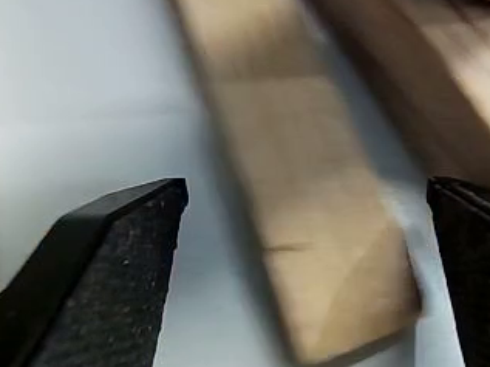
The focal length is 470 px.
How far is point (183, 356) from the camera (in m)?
0.09
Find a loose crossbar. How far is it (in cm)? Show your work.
Position in the image: (249, 67)
Endpoints: (208, 113), (333, 71)
Size in the image = √((333 − 208)² + (113 − 71)²) = 132 px
Actual size ≈ 3.2 cm
Distance = focal length × actual size ÷ size in the image = 470 × 3.2 ÷ 132 = 11.4 cm
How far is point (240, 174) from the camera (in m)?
0.10
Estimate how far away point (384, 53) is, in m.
0.11
